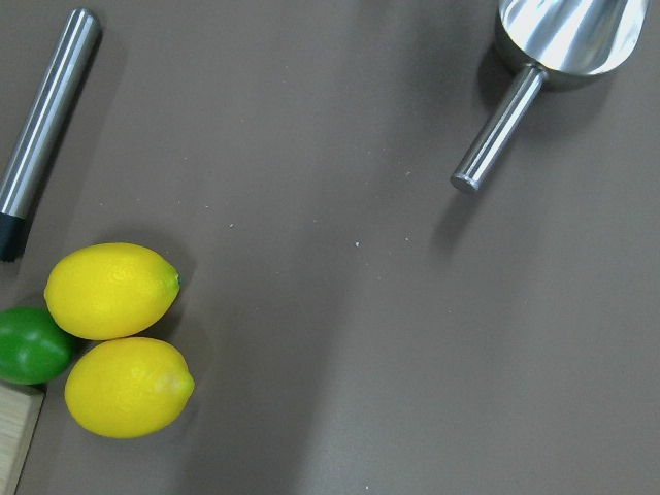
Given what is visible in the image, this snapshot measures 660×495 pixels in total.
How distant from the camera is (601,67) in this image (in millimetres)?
312

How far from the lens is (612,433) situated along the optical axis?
0.335 metres

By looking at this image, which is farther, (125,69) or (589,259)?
(125,69)

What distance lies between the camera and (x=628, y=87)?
0.353 metres

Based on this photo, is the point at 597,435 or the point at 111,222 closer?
the point at 597,435

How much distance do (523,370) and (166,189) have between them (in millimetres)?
301

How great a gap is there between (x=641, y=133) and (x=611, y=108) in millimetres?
29

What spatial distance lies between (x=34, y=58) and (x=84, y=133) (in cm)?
8.0

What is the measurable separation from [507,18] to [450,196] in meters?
0.126

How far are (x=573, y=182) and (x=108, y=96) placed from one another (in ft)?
1.205

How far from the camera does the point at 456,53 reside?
365 mm

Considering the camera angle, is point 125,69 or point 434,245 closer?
point 434,245

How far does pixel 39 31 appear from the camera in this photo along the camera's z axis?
394 millimetres

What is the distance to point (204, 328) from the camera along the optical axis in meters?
0.363

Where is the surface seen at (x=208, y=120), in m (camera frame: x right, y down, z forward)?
(-0.097, -0.099, 0.376)

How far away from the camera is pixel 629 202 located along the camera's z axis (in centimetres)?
34.6

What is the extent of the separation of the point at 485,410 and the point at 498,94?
0.234m

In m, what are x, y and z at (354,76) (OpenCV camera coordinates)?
(0.018, -0.131, 0.370)

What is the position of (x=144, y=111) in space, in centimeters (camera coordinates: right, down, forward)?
(-14.9, -10.7, 38.1)

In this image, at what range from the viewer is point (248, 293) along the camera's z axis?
0.363 m

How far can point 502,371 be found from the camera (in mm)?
344
